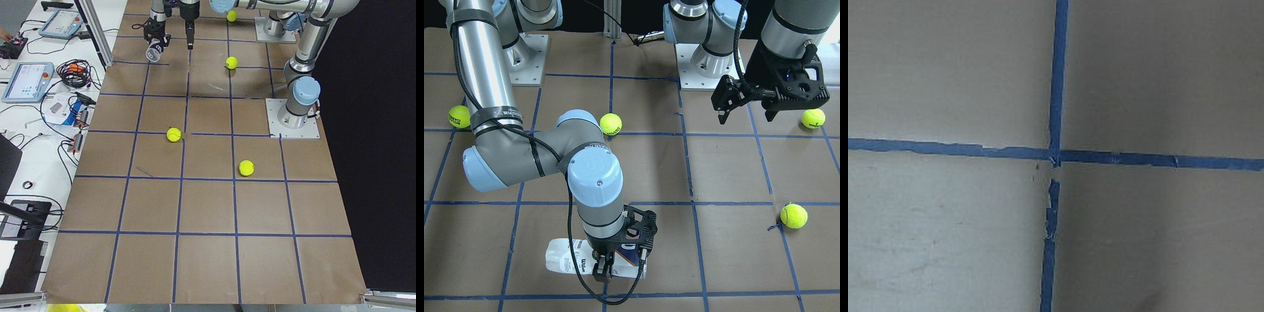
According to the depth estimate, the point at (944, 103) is 18.9 inches from the camera.
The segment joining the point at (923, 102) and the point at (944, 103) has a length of 0.7 inches.
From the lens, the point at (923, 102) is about 18.9 inches away.
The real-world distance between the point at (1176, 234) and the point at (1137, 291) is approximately 2.4 inches.
